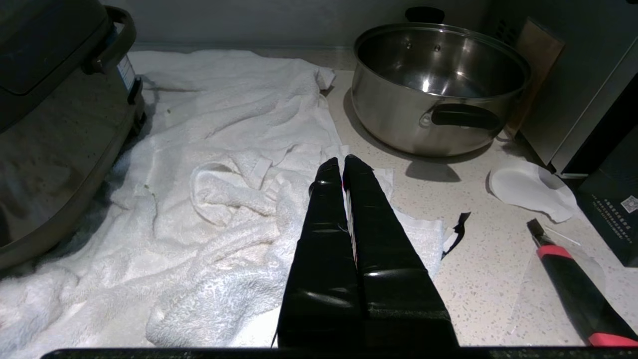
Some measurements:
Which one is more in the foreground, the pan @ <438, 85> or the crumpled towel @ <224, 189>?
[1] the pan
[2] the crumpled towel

[2]

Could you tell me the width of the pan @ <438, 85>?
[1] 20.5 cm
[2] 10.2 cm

[1]

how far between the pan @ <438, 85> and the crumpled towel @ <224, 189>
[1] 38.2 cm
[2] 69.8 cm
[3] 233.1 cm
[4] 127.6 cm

[1]

